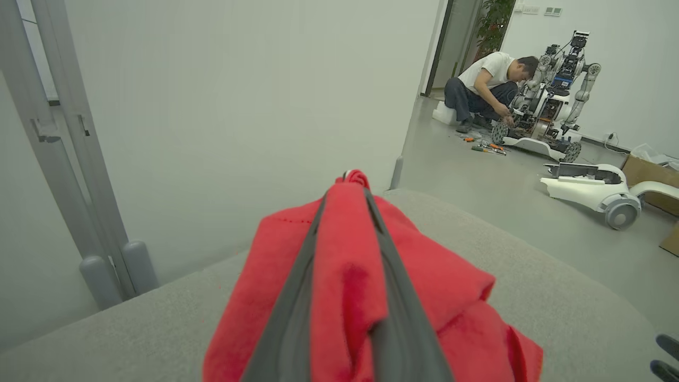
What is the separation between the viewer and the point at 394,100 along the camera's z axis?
0.92 meters

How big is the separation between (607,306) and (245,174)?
0.71 meters

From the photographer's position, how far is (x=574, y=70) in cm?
230.6

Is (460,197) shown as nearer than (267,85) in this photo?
No

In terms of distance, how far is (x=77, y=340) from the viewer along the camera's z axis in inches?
9.16

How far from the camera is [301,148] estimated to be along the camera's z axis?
2.339ft

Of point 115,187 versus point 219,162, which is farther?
point 219,162

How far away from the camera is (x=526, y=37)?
3.38 m

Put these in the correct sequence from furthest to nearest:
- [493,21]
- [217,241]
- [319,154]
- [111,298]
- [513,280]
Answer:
[493,21] → [319,154] → [217,241] → [111,298] → [513,280]

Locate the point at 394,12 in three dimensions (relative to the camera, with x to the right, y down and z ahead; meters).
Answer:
(0.162, -0.494, 0.742)

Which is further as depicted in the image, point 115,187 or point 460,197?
point 460,197

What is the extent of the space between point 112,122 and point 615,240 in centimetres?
226.4

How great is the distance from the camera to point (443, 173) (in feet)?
6.58

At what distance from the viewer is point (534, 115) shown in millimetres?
2455

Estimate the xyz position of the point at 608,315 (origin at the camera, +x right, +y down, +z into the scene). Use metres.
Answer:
(0.392, 0.194, 0.354)

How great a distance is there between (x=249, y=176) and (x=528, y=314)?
0.59m

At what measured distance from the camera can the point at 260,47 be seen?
52.1 centimetres

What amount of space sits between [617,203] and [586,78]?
1.54 meters

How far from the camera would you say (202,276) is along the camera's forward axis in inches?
12.67

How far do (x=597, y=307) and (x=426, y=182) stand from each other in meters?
1.45

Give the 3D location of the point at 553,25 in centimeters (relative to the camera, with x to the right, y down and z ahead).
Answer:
(270.5, -199.7, 313.6)

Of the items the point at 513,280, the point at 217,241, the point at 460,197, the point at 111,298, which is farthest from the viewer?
the point at 460,197

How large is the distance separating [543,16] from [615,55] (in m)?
1.00
